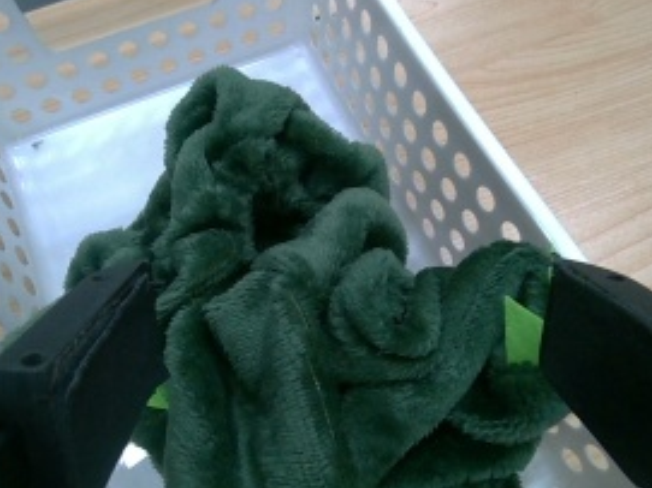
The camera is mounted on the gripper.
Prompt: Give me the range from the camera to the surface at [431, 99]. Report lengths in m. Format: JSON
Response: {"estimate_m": 0.178}

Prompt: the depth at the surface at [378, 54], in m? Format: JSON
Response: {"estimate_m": 0.199}

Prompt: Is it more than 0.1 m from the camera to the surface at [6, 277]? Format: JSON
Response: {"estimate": true}

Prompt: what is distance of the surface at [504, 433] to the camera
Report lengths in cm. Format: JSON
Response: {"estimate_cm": 13.0}

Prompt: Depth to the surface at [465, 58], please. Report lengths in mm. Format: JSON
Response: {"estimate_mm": 275}

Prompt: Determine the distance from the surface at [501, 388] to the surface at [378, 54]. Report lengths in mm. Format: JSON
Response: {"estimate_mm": 129}

